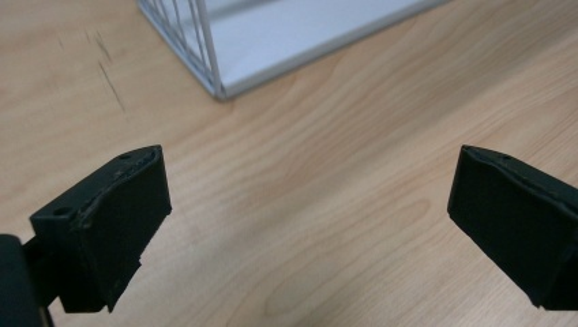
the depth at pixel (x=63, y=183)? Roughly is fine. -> 189 mm from the camera.
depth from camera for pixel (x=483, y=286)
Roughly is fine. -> I'd estimate 156 mm.
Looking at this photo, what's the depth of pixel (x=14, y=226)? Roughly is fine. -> I'd say 170 mm.
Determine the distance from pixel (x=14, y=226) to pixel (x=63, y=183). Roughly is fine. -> About 33 mm, straight-line.
